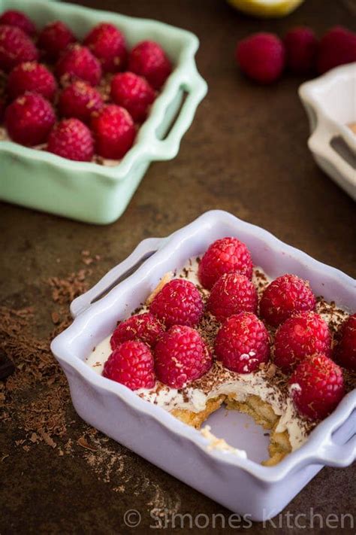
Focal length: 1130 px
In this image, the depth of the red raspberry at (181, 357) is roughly 39.8 cm.
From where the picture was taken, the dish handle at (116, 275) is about 43.5 cm away.
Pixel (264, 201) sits 53.2 cm from the camera.
